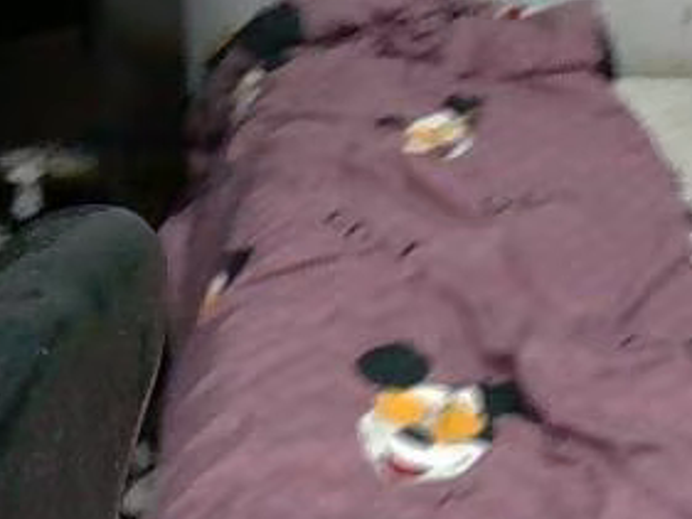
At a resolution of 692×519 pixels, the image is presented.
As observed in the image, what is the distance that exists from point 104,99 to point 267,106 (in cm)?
19.3

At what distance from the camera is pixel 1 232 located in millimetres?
1059

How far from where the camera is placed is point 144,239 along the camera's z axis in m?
0.097

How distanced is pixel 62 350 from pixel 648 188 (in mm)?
918

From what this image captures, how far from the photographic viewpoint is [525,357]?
0.687 meters

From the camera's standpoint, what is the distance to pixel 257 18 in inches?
49.03

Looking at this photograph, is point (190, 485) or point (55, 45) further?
point (55, 45)

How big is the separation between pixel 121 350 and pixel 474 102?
1.030m

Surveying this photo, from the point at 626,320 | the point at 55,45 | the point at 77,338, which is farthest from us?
the point at 55,45

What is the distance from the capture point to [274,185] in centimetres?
95.6

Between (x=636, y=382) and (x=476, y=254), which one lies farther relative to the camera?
(x=476, y=254)

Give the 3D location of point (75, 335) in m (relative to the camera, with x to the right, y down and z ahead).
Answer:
(-0.020, 0.006, 0.077)

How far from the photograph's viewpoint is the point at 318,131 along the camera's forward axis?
102.9 centimetres

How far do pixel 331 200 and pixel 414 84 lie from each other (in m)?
0.274

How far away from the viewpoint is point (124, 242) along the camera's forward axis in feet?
0.305

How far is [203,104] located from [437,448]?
0.758 metres

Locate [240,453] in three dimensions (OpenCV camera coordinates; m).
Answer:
(-0.067, 0.123, 0.649)

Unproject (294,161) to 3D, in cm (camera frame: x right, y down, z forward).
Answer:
(-5.0, -9.8, 98.7)

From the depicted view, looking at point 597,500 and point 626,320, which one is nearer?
point 597,500

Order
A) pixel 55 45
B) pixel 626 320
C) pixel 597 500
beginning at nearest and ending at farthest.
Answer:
pixel 597 500, pixel 626 320, pixel 55 45

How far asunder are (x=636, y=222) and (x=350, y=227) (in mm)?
253

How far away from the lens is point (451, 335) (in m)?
0.745

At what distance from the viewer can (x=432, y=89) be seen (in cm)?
111.4
